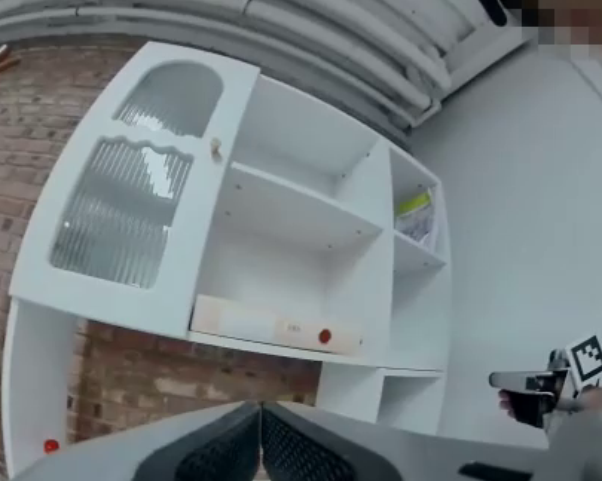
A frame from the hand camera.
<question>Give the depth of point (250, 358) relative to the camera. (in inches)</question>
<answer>approx. 23 in</answer>
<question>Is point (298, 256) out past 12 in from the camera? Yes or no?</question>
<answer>yes</answer>
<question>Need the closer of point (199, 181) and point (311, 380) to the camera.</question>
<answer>point (199, 181)</answer>
